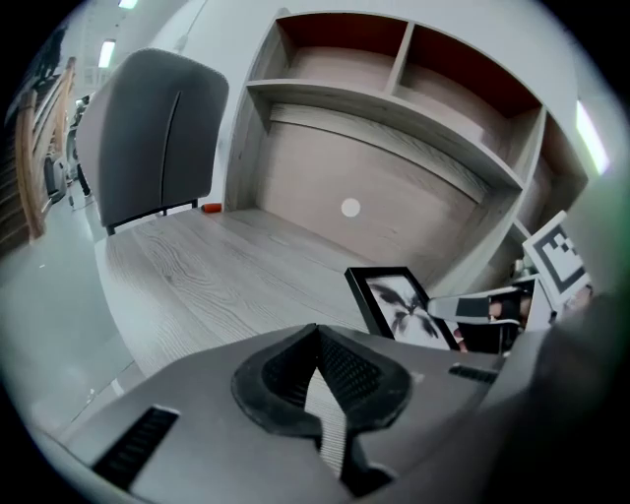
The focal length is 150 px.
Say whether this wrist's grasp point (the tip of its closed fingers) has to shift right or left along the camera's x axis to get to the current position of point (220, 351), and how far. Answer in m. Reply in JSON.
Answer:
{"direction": "left", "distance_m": 0.057}

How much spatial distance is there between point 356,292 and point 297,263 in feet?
0.533

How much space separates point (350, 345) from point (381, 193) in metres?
0.362

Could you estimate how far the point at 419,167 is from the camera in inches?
10.99

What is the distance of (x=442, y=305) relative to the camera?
0.140m

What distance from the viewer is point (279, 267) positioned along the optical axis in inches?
10.72

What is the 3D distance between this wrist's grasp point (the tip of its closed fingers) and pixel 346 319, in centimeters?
12.8

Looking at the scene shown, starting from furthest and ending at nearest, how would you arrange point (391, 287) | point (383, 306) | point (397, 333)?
point (391, 287)
point (383, 306)
point (397, 333)

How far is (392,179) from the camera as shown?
0.316 meters

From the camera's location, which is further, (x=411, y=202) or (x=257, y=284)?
(x=411, y=202)

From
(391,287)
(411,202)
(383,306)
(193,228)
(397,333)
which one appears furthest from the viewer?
(411,202)

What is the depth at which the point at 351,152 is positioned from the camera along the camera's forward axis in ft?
1.054

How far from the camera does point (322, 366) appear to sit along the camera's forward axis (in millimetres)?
95

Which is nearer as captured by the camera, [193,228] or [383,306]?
[383,306]

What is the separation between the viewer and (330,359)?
8.6cm

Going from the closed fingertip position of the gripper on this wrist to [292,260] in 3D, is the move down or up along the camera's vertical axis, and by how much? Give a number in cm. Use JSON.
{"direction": "up", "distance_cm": 3.6}

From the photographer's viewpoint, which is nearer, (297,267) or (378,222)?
(297,267)

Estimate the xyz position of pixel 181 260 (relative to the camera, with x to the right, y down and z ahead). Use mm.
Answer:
(-222, 14, 200)

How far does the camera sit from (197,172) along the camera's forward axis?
377 mm

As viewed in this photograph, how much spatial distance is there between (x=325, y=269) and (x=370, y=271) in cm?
13.9

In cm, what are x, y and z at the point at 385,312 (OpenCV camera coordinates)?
(7.6, 6.5, 14.4)

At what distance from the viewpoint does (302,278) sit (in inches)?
10.54

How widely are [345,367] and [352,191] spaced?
14.79 inches

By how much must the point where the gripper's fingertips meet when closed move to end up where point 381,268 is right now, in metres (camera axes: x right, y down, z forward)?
(0.084, -0.031, 0.083)

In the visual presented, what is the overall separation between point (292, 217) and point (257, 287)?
28.9 cm

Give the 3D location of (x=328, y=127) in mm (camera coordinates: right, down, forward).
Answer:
(34, -308, 304)
